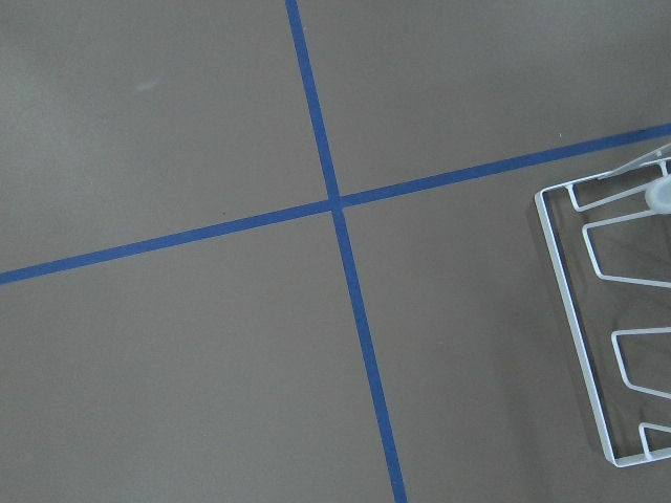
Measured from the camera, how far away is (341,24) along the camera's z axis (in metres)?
0.436

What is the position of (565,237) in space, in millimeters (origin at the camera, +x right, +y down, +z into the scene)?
(193, -14, 409)

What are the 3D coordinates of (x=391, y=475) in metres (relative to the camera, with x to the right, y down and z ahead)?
(0.047, 0.184, 0.404)

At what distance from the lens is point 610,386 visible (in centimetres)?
39.8

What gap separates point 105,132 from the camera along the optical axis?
441mm

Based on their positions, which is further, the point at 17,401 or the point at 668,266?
the point at 17,401

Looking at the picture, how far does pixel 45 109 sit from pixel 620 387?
0.557 metres

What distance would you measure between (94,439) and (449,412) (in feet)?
1.003

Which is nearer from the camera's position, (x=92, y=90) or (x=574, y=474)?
(x=574, y=474)

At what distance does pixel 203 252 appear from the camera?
16.85 inches

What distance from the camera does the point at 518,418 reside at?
0.401m

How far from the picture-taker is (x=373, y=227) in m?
0.421

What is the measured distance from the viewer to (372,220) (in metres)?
0.421

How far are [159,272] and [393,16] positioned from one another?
308 millimetres

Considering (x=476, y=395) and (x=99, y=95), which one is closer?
(x=476, y=395)

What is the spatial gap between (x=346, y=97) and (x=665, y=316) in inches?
12.79

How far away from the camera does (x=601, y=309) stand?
1.322ft

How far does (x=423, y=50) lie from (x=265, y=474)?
0.391 m

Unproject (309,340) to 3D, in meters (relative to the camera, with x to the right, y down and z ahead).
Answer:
(-0.022, 0.074, 0.417)

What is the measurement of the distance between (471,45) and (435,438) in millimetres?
340

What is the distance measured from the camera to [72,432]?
0.424 metres
